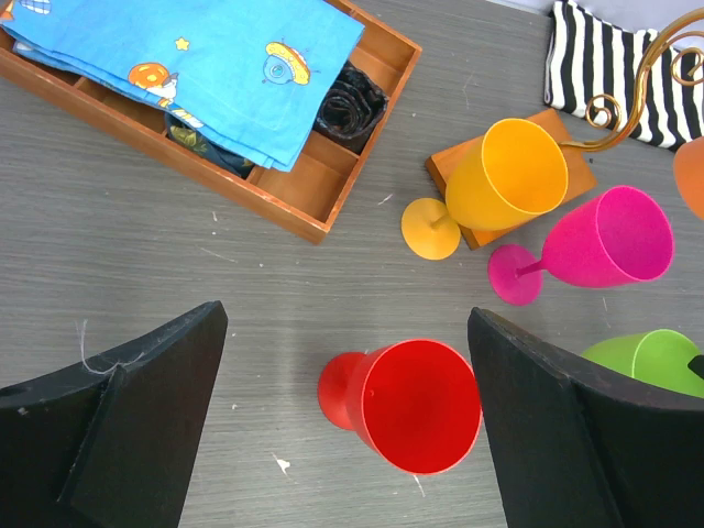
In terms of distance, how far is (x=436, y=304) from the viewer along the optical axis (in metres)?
0.473

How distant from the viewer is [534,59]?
1.999ft

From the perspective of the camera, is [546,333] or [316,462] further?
[546,333]

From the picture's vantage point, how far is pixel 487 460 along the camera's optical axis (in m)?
0.446

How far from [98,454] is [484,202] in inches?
12.60

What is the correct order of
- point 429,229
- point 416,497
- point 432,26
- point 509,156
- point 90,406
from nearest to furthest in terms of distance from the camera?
1. point 90,406
2. point 509,156
3. point 416,497
4. point 429,229
5. point 432,26

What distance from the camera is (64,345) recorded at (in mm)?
366

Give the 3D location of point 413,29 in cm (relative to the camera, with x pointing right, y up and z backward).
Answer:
(8.0, 31.1, -56.1)

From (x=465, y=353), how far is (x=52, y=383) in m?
0.436

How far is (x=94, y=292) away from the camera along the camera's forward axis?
1.255 feet

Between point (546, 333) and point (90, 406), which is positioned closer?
point (90, 406)

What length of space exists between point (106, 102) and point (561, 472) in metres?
0.455

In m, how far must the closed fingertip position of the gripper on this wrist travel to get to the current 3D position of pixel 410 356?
0.178

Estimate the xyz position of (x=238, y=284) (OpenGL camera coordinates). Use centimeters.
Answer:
(-11.1, -1.8, -41.9)

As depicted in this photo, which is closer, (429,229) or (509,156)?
(509,156)

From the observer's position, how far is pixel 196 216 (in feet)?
1.391

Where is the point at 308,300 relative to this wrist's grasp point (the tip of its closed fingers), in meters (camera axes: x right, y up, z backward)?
(-0.042, -0.018, -0.285)

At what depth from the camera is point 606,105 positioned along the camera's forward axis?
0.617 meters

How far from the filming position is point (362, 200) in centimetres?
47.9

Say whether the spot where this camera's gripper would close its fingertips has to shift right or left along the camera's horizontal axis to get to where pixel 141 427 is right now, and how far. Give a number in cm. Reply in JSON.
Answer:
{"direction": "left", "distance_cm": 4.2}

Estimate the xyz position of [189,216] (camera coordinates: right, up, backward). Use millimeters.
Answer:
(-160, 49, -422)

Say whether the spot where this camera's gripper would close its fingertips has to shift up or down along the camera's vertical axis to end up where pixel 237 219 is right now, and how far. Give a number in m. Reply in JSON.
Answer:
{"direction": "up", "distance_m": 0.064}

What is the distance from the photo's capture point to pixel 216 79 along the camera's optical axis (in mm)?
390

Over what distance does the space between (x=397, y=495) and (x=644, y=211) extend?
13.69 inches

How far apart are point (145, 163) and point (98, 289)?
0.131m

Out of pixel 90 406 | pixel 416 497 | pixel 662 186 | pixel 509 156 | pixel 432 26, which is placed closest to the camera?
pixel 90 406

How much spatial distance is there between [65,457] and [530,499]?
0.095m
